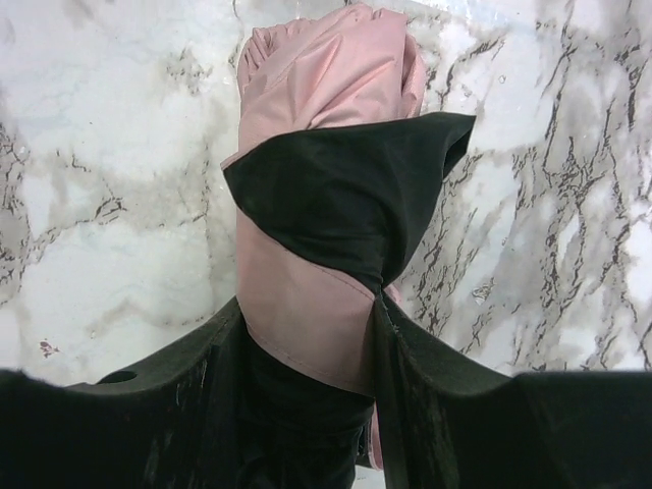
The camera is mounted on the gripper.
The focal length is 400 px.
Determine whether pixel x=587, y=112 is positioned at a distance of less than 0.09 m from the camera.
no
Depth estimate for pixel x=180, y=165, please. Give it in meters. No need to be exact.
0.15 m
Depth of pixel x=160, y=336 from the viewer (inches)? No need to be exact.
7 in
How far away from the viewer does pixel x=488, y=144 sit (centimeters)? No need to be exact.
15 cm
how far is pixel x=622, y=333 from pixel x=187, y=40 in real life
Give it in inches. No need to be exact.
8 in
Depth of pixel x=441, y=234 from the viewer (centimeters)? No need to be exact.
16 cm
